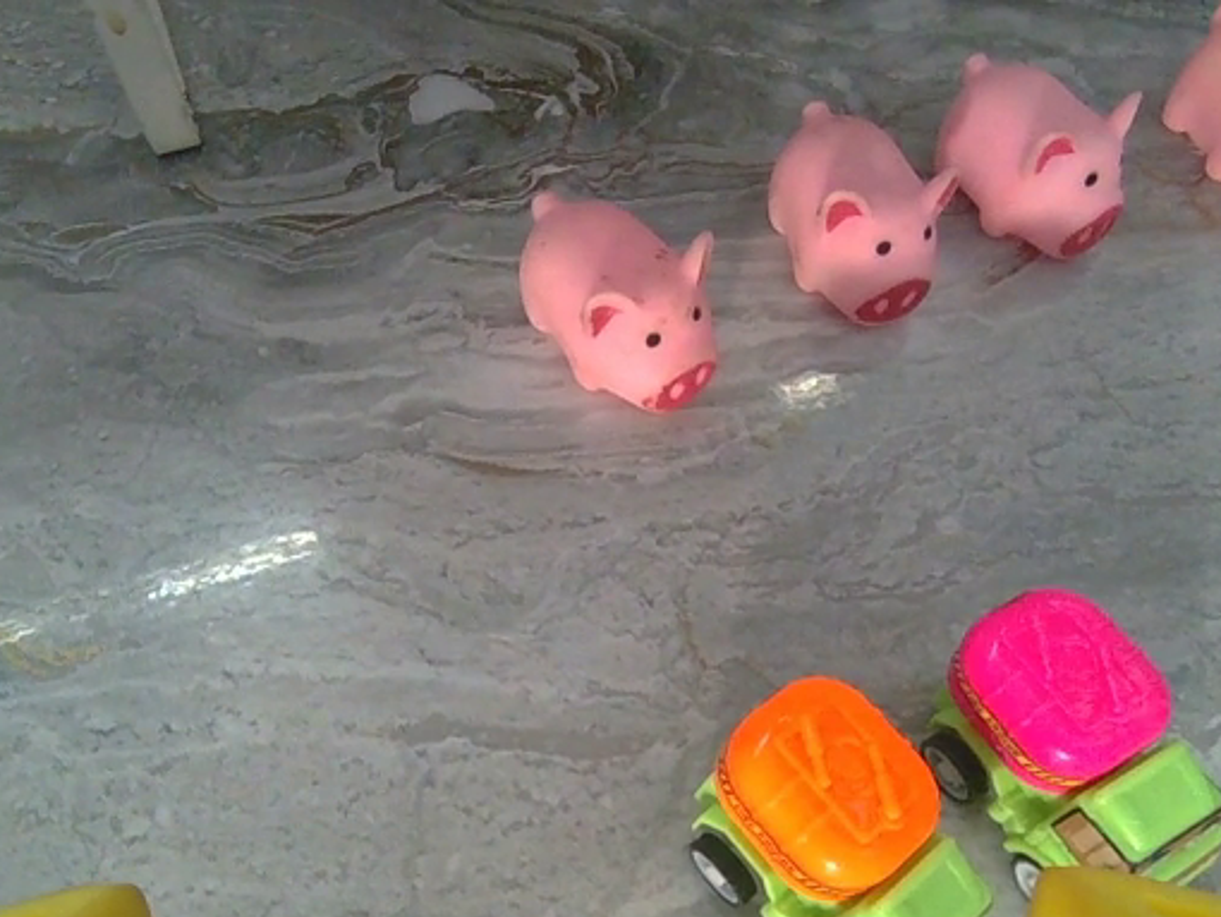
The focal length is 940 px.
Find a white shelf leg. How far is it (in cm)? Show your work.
Pixel: (166, 132)
Edges: (119, 81), (176, 62)
Span in pixels = √((176 − 119)² + (81 − 62)²) = 60 px
Actual span ≈ 1.4 cm
Depth = focal length × actual span ÷ span in pixels = 940 × 1.4 ÷ 60 = 21.9 cm
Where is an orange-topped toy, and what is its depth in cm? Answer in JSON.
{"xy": [822, 803], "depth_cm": 13.0}
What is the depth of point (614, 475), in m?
0.194
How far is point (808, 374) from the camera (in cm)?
20.7
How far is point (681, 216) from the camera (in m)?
0.226
